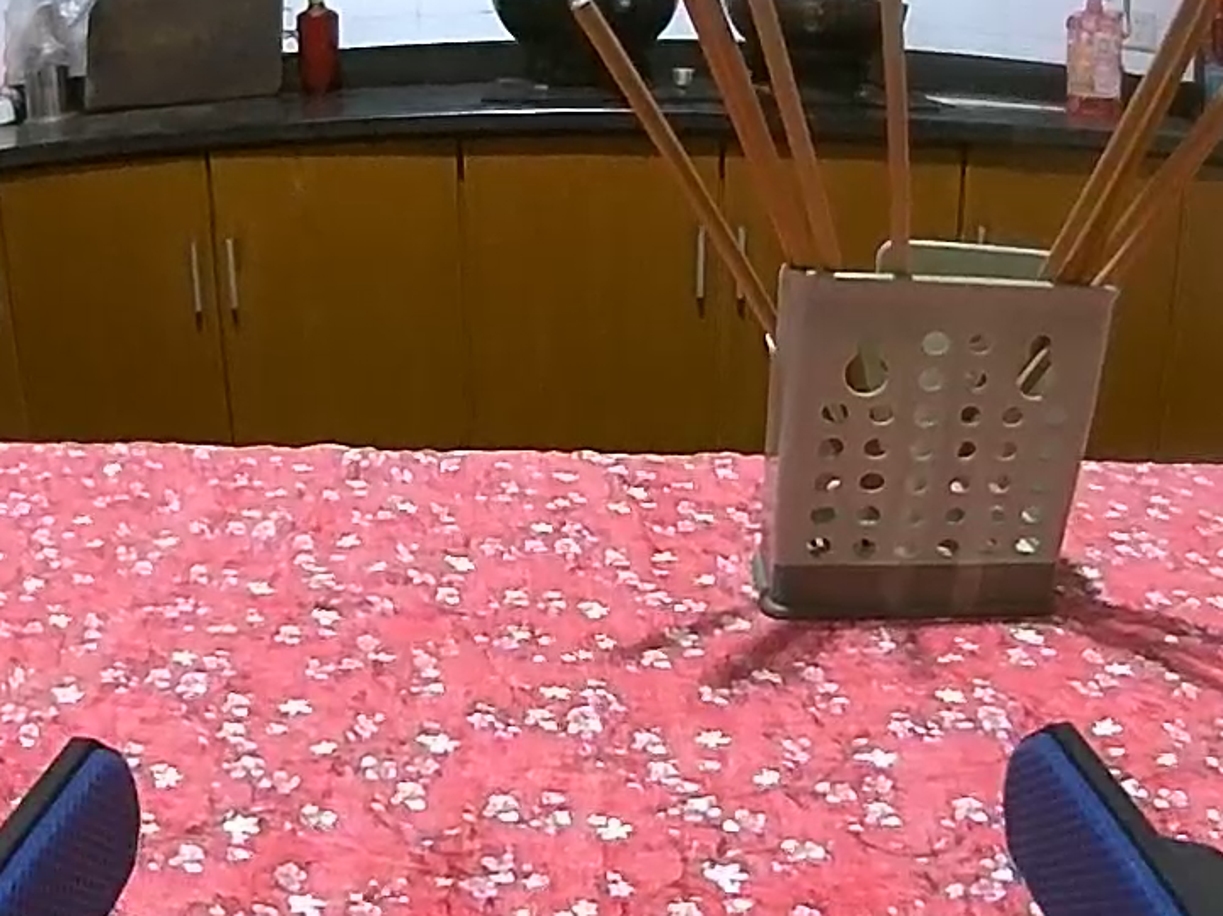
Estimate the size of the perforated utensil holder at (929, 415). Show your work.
Physical size ≈ 15.6 cm
Opposite edges: (921, 616), (949, 246)
Apparent size = √((949 − 921)² + (616 − 246)²) = 371 px
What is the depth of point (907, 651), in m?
0.389
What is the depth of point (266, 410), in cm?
158.8
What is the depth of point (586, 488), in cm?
53.3
